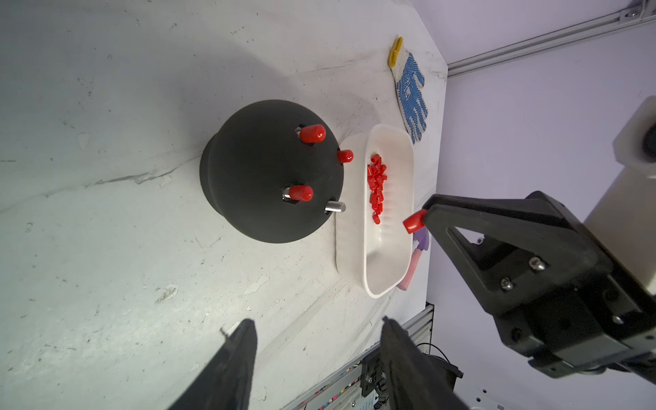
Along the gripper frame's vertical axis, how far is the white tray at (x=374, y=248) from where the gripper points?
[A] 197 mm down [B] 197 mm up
[A]
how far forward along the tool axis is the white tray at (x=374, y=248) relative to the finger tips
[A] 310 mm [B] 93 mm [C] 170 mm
[A]
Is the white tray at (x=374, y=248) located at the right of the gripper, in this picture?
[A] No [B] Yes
[B]
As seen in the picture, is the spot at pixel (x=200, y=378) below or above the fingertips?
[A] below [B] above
[A]
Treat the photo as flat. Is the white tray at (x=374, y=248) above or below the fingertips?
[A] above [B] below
[A]
